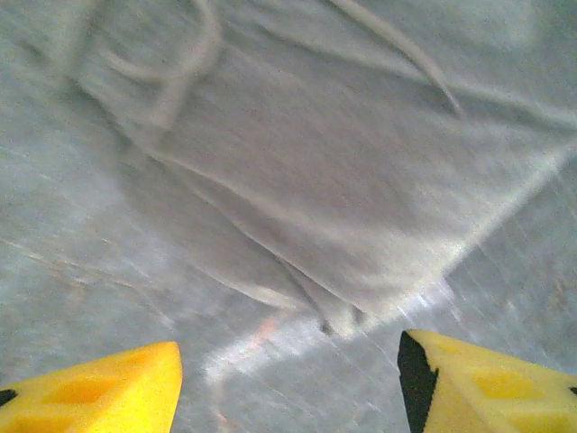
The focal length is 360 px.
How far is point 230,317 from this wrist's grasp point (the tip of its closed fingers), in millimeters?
119

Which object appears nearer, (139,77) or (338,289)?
(139,77)

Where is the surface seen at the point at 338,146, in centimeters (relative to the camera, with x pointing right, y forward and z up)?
(3.1, 19.9, 4.0)

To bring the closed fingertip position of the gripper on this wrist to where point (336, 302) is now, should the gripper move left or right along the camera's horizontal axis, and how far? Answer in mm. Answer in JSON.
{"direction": "right", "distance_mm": 30}

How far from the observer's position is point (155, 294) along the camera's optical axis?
201 millimetres

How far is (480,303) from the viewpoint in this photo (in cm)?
21.8

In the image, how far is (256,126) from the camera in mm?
194

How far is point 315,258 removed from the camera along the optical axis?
0.206 metres

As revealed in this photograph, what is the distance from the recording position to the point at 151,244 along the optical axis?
19.7 cm

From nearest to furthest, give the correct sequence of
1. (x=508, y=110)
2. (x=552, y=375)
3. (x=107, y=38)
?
(x=552, y=375)
(x=107, y=38)
(x=508, y=110)

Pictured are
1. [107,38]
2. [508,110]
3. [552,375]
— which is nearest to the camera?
[552,375]

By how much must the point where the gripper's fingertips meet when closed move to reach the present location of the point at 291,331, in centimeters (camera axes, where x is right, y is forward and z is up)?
(0.3, 11.7, -3.3)

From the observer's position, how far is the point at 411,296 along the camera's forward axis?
0.214 metres

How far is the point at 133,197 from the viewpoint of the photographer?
0.194m

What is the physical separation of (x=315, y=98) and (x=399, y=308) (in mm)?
132

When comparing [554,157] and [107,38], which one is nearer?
[107,38]

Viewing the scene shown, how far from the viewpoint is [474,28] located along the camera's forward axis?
19.7 cm

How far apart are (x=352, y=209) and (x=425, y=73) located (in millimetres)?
87

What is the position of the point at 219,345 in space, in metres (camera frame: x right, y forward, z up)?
(-0.038, 0.208, -0.075)

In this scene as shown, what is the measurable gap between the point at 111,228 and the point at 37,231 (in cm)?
4.0

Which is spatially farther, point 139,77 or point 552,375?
point 139,77

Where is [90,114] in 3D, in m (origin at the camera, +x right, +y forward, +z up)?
(-0.103, 0.187, 0.055)

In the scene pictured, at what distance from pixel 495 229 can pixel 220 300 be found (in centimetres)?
17.0

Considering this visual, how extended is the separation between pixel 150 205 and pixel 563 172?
0.800 ft

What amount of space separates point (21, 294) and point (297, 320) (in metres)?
0.156

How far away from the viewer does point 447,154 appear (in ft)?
0.671

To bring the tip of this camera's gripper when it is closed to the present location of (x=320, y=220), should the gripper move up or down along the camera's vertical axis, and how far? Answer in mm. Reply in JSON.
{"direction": "up", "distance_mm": 33}
